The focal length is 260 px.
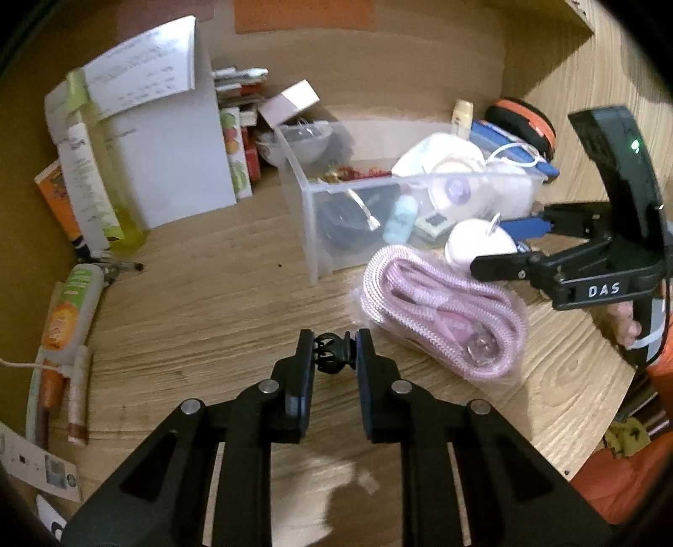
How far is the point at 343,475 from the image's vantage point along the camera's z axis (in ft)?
0.328

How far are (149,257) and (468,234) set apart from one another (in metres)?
0.294

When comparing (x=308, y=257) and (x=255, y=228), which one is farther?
(x=255, y=228)

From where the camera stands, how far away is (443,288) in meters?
0.165

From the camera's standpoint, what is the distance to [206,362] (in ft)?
0.472

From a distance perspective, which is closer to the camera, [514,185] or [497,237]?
[497,237]

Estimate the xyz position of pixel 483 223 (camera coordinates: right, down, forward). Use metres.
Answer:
(0.119, -0.039, 0.181)

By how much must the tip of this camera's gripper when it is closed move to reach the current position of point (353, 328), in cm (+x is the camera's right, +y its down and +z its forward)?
(1.2, 0.2, 3.3)

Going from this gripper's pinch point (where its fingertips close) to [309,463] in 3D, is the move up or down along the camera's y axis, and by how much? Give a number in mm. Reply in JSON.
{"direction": "down", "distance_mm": 63}

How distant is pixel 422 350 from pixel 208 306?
15.1 centimetres

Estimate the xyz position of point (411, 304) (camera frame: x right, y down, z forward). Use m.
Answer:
(0.046, 0.020, 0.152)

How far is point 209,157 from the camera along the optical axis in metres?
0.230

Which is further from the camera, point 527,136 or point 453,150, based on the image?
point 527,136

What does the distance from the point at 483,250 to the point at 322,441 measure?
16.3 cm

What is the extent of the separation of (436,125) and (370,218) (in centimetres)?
22.7

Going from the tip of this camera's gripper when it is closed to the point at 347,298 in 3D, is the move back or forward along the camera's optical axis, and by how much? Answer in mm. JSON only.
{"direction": "forward", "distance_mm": 51}

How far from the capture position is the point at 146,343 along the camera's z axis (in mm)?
149

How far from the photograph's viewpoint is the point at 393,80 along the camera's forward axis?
0.337m

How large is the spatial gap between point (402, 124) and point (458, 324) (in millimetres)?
252

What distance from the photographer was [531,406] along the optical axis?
4.46 inches

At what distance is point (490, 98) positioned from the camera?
389mm

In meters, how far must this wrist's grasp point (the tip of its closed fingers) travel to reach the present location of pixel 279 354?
0.043

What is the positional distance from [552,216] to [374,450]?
21.7cm

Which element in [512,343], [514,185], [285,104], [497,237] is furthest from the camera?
[285,104]

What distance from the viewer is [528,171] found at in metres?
0.210

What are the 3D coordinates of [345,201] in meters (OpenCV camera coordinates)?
(0.006, -0.042, 0.149)

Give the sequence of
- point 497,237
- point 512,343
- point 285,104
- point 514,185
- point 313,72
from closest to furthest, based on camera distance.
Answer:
point 512,343 < point 497,237 < point 514,185 < point 285,104 < point 313,72
